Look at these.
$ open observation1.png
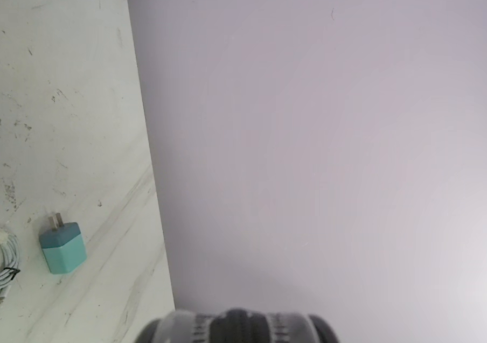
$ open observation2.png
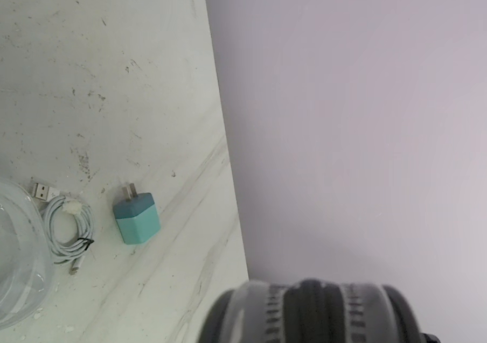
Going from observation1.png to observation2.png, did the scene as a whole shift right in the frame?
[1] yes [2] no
[1]
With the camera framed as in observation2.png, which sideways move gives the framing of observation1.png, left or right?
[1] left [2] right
[2]
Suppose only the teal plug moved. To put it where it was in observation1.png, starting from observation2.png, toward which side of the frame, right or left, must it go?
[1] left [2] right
[1]
